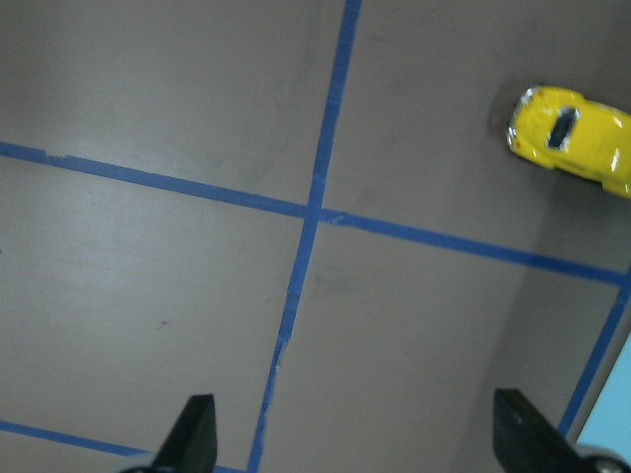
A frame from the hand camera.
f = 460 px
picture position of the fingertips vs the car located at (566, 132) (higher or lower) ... lower
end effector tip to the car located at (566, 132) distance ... 21.9 centimeters
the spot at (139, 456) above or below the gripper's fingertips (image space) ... below
